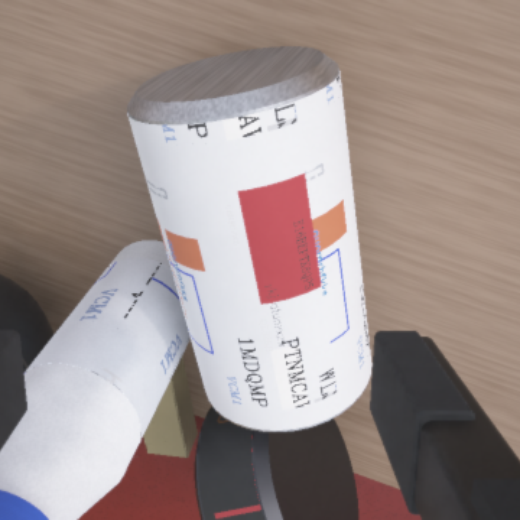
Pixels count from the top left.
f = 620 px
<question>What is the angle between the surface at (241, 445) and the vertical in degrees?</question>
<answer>23 degrees</answer>
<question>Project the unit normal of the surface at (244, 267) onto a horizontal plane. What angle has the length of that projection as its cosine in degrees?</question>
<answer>84 degrees</answer>
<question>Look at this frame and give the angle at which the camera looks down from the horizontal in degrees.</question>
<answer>56 degrees</answer>
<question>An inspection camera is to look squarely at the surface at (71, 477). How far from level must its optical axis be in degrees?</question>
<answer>20 degrees</answer>
